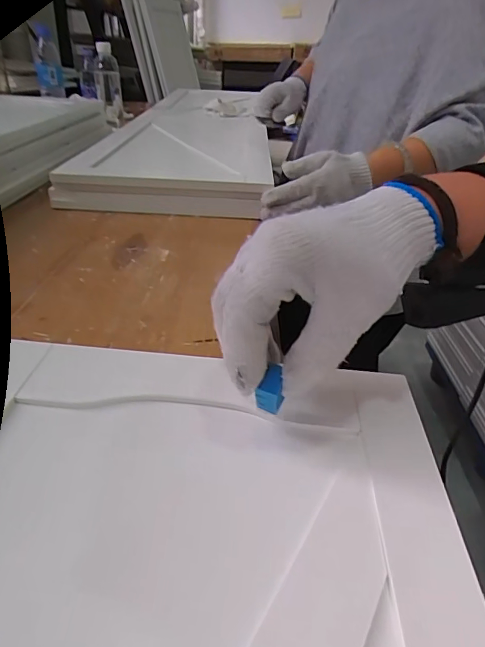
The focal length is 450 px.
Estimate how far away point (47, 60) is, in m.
1.145
